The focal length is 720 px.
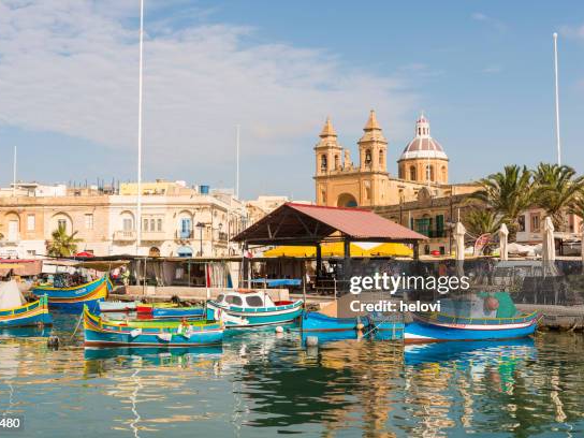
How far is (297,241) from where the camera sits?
150ft

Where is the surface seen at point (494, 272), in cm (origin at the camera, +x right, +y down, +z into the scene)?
(1093, 287, 3916)

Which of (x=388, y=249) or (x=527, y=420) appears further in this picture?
(x=388, y=249)

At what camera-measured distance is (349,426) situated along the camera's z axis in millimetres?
16888

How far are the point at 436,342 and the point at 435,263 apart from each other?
12.9 meters

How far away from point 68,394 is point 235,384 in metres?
4.99

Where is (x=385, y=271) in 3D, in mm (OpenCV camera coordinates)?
(5367, 2977, 41299)

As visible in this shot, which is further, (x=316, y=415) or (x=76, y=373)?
(x=76, y=373)

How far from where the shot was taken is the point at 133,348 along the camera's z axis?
3017cm

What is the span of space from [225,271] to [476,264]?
20.8 m

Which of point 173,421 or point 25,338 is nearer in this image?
point 173,421

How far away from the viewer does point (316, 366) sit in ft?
83.6

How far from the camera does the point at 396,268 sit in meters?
42.8

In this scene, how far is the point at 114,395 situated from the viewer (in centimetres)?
2037

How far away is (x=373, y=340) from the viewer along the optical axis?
32733mm

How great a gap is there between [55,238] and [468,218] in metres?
41.9

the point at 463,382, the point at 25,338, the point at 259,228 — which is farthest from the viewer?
the point at 259,228

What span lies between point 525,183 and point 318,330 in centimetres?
2664

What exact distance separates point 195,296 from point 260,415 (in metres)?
33.8

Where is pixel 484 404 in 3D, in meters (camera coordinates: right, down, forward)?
(5.14, 4.94, 19.32)

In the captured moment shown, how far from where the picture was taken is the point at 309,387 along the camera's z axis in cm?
2173

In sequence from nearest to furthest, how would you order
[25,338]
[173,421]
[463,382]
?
[173,421] → [463,382] → [25,338]

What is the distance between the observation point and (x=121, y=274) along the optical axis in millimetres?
62848
